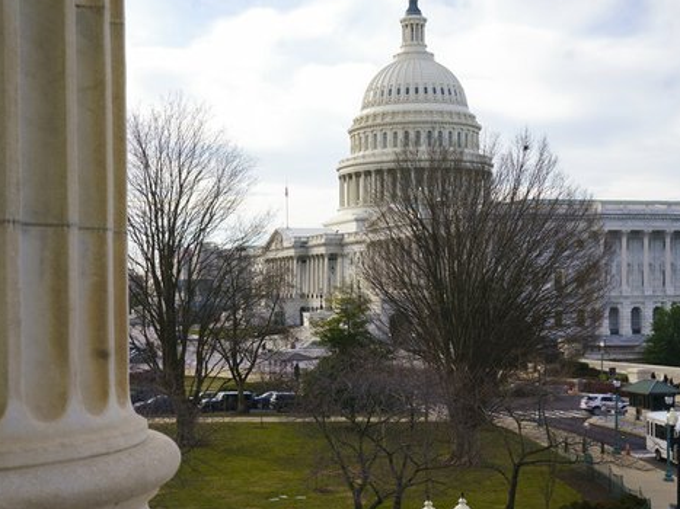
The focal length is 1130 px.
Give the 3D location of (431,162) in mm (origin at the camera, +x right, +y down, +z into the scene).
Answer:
(4036, -4083, 50132)

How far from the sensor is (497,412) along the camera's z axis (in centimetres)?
3849

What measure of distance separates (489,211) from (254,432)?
13.9 m

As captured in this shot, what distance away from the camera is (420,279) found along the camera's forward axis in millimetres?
47269

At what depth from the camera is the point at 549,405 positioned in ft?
149

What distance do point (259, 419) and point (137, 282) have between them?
12.7 m

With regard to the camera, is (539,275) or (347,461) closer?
(347,461)

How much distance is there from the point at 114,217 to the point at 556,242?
42093mm

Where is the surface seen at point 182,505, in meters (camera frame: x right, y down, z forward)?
(-4.47, 7.14, 31.89)

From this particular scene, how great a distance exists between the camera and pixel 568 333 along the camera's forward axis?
162 ft

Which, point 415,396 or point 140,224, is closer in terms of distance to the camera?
point 415,396

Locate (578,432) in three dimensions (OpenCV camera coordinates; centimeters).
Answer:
(1052, 788, 5063)

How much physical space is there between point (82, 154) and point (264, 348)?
53044mm

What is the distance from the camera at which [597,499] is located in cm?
3525

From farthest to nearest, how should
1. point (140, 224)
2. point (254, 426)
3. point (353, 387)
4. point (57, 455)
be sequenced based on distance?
point (254, 426), point (140, 224), point (353, 387), point (57, 455)

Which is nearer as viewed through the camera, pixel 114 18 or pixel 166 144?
pixel 114 18

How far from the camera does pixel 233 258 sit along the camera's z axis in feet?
152

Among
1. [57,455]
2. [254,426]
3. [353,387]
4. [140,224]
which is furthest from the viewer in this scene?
[254,426]

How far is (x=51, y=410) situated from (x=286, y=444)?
40315mm

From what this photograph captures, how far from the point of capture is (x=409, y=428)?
3059 centimetres

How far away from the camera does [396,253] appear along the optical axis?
159 ft

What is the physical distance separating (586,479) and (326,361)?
9758mm

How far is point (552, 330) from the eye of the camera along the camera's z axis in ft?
155
